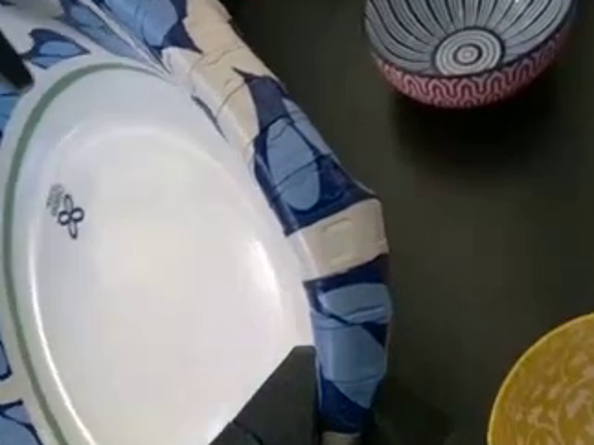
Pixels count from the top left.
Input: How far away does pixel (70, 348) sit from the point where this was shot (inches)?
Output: Roughly 6 inches.
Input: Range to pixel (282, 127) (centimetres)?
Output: Pixel (282, 127) sits about 8 centimetres away.
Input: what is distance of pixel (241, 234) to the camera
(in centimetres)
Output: Approximately 12 centimetres.
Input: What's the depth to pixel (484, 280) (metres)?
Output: Roughly 0.33 metres.
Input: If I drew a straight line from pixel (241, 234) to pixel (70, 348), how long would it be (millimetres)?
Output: approx 66 millimetres
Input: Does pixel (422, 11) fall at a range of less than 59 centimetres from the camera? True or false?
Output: True
